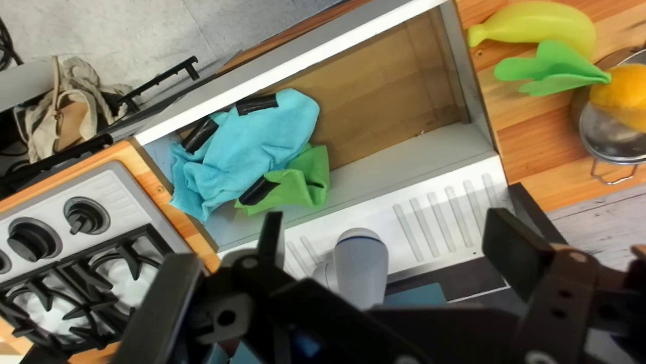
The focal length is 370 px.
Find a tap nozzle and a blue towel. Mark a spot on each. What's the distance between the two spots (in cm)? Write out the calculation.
Tap nozzle: at (361, 268), depth ≈ 37.5 cm
Blue towel: at (253, 149), depth ≈ 40.6 cm
Offset across the image ≈ 16.8 cm
Depth offset = 40.6 - 37.5 = 3.1 cm
Straight-line distance = √(offset across the image² + depth offset²) = √(16.8² + 3.1²) = 17.1 cm
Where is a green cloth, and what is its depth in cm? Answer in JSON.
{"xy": [307, 174], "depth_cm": 39.0}
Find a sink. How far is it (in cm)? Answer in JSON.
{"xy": [303, 63], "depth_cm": 33.9}
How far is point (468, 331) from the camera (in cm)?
8.4
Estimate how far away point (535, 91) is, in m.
0.29
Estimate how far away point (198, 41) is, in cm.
87.9
